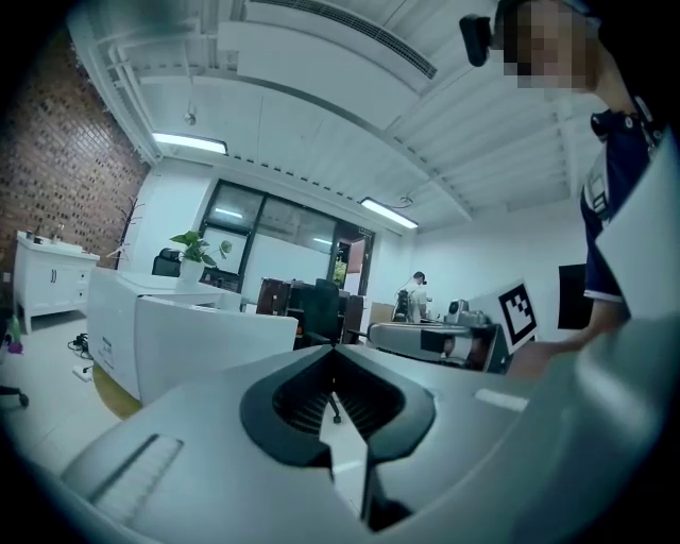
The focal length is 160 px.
[request] Out of the spot at column 247, row 325 and the spot at column 402, row 145, which one is the farther away?
1) the spot at column 247, row 325
2) the spot at column 402, row 145
[reply] 2
[request] The spot at column 367, row 223 — depth?
1) 3.4 metres
2) 1.8 metres
[reply] 1
[request] From the camera, how far is the spot at column 306, row 186?
1) 0.7 metres
2) 2.7 metres
3) 1.4 metres
[reply] 2
[request] what is distance of the spot at column 302, row 190 to the camera
1) 2.7 metres
2) 6.6 metres
3) 4.2 metres
[reply] 1
[request] What's the distance from my viewpoint to the spot at column 391, row 181?
1) 1.4 metres
2) 0.8 metres
3) 2.3 metres
[reply] 3
[request] distance from camera to the spot at column 404, row 251?
1) 0.7 metres
2) 1.6 metres
3) 3.5 metres
4) 0.3 metres
[reply] 3
